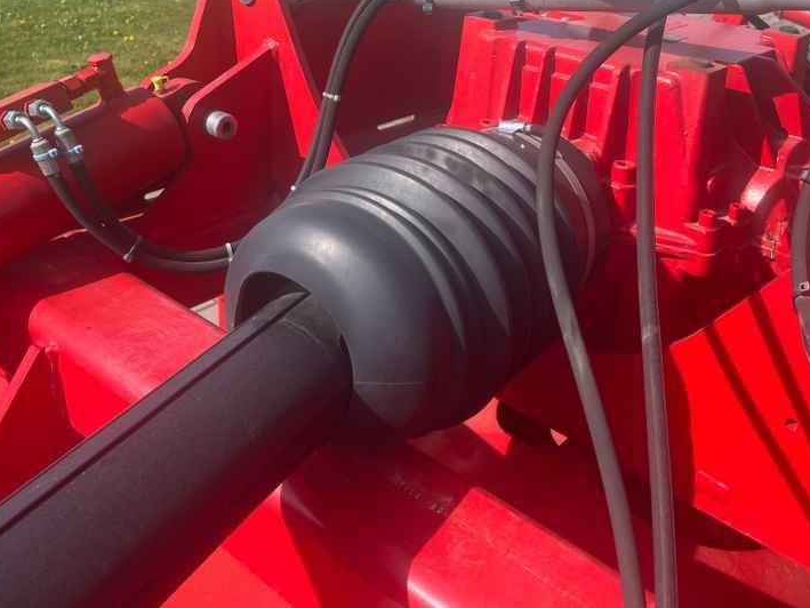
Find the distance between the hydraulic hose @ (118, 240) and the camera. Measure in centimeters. 150.2
